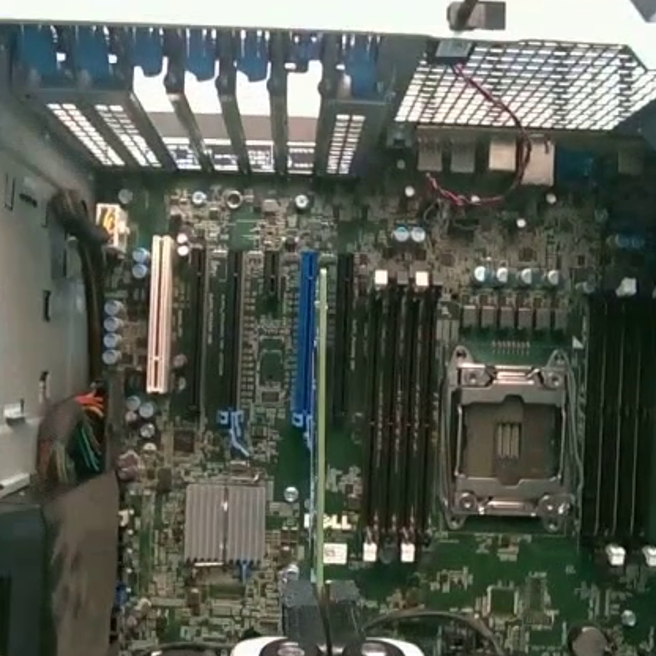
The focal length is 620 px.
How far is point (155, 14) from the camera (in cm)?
20.2
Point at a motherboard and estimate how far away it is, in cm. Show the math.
Position in the image: (352, 368)
Opposite edges: (380, 179), (386, 612)
Apparent size = sqrt((386 - 380)^2 + (612 - 179)^2) = 433 px
True size ≈ 24.6 cm
Distance from the camera = focal length * true size / apparent size = 620 * 24.6 / 433 = 35.2 cm
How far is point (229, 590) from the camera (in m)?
0.351
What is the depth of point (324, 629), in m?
0.112
